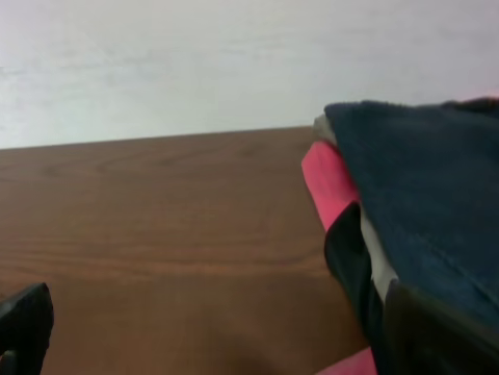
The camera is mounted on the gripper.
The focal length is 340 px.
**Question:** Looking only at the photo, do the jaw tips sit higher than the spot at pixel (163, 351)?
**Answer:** yes

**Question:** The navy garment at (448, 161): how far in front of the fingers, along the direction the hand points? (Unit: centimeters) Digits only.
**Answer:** 27.0

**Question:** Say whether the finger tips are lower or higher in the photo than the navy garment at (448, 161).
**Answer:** lower

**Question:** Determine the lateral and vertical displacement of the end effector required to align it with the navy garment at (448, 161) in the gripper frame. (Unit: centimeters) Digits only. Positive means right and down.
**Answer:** (25.1, 5.5)

